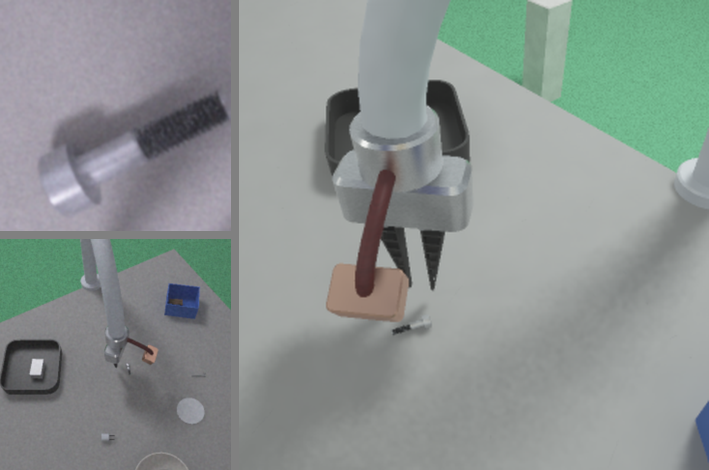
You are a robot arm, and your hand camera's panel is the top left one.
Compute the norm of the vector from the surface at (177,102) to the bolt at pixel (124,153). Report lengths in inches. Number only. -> 0.7
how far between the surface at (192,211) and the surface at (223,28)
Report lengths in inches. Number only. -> 1.8
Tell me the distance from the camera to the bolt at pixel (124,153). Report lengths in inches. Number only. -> 5.7
